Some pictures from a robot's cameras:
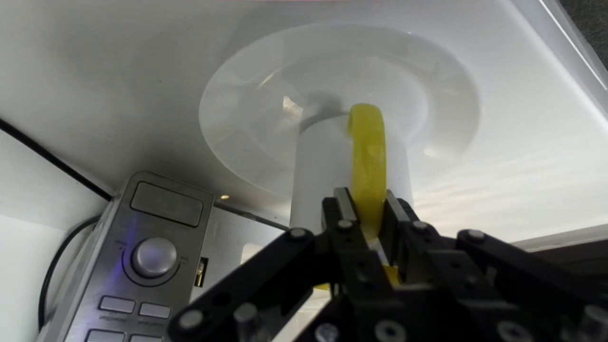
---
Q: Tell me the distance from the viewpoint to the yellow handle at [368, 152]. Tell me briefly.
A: Depth: 15.9 centimeters.
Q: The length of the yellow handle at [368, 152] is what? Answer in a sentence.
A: It's 7.4 centimeters long.
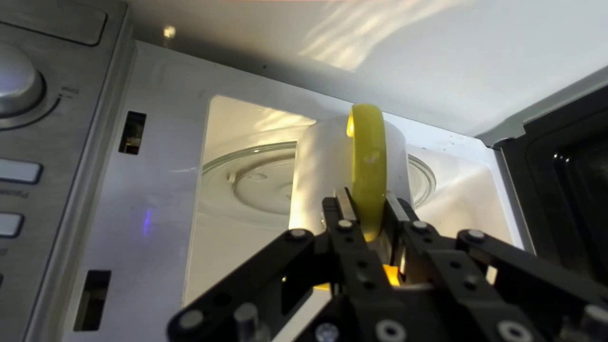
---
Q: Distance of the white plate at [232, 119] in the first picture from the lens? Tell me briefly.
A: 22.6 centimeters, roughly.
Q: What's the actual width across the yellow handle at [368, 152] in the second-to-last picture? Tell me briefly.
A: Something like 1.6 centimeters.
